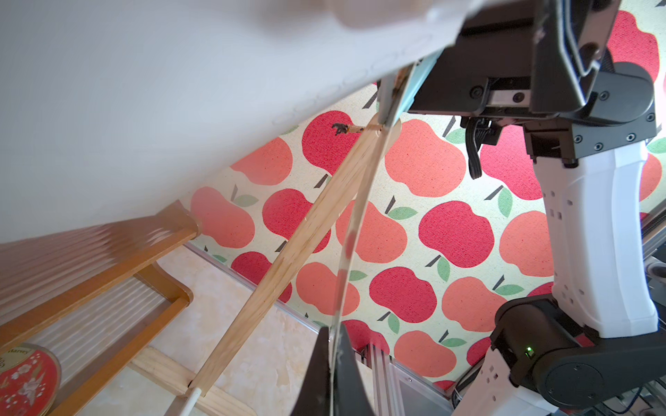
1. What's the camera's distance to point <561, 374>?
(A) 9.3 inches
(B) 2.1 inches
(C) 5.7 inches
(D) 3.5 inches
(A)
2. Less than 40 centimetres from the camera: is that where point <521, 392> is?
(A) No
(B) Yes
(B)
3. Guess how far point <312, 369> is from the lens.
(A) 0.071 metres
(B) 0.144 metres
(A)
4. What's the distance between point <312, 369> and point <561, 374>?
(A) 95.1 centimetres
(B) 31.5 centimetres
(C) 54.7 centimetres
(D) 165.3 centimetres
(B)
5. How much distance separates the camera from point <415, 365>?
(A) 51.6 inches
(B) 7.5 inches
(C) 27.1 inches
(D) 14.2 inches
(C)
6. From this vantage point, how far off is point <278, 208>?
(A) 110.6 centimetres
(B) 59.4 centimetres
(B)
